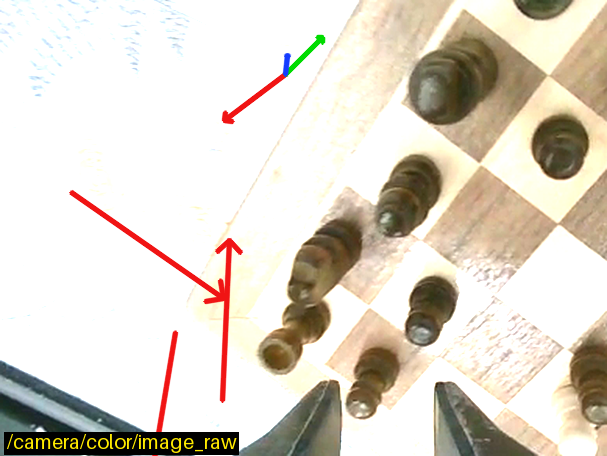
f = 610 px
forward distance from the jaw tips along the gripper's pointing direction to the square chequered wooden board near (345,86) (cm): 8.9
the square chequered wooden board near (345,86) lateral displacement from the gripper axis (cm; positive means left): 1.1
